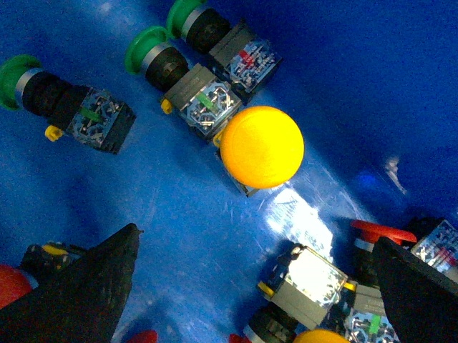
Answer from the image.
### how far do I still have to push forward to be even with the yellow button at (261, 147)
In inches, please.
1.4

### What is the remaining forward travel for the fingers to reach the green-capped button at (154, 53) (inches)?
4.6

### In end-effector terms, how much left/right and up/down until the tool tip points at the green-capped button at (154, 53) (inches)?
2.2 to the left and 1.9 up

### In the wrist cam view, is the yellow button at (261, 147) up or down from where the gripper points, and by how much (inches)?
0.7 up

